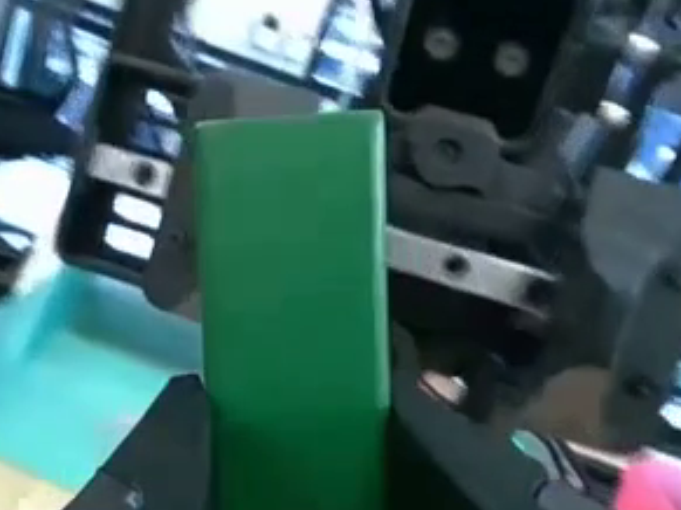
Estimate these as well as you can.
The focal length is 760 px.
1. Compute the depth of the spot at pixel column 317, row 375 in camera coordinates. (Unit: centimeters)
9.5 cm
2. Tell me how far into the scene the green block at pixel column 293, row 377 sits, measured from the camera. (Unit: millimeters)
96 mm
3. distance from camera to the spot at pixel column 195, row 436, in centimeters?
8.3 cm
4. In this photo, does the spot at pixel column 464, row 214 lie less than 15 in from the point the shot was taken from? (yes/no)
Yes
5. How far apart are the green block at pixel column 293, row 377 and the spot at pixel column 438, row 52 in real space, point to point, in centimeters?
12.4 cm
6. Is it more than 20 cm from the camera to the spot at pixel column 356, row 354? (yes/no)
No
